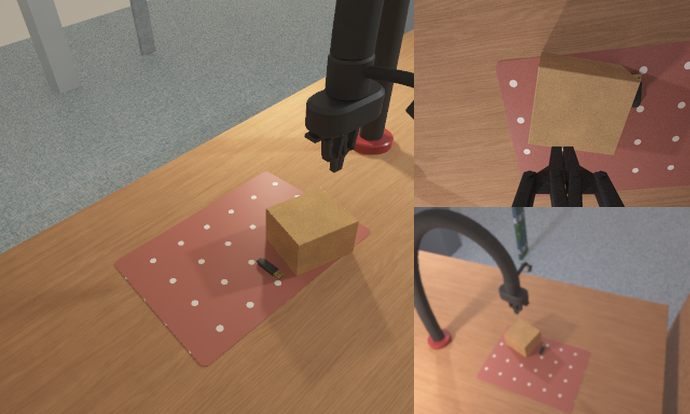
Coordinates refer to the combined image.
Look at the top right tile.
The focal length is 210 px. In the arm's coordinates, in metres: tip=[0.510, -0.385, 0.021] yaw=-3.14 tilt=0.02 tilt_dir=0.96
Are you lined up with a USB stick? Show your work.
USB stick: at (639, 93)
Where the gripper would land: (558, 101)
Offset right in the image ≈ 0.111 m
Offset up in the image ≈ -0.015 m (as if seen from straight overhead; perspective puts the point's pixel above the landing spot)
Image right, in the arm's axes = (cos(yaw), sin(yaw)) = (cos(-3.14), sin(-3.14)) = (-1.000, -0.002)
Image up, in the arm's axes = (-sin(yaw), cos(yaw)) = (0.002, -1.000)
Move = offset right × image right + offset up × image up = 0.111 × (-1.000, -0.002) + (-0.015) × (0.002, -1.000) = (-0.111, 0.015) m
Target = tip + move = (0.510, -0.385) + (-0.111, 0.015) = (0.399, -0.370) m
Length of the move = √((-0.111)² + 0.015²) = 0.112 m
Lined up (within 0.02 m)? 0.112 ≥ 0.02, so no
